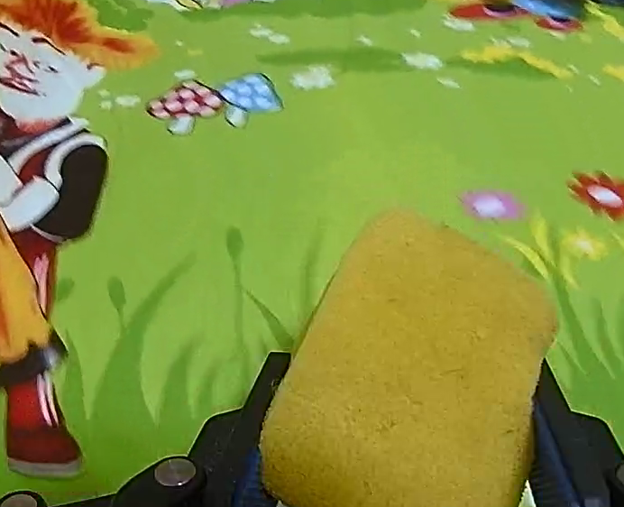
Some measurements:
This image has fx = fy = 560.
Work out how far point (616, 309) is from the camera's viewpoint. Use centimeters. Roughly is fine. 18 cm
Say which is nearer to the lens: point (344, 90) or point (543, 366). point (543, 366)
Is point (203, 399) farther from the camera than the bright green cartoon-printed cloth at pixel (252, 175), or is it the other way around? the bright green cartoon-printed cloth at pixel (252, 175)
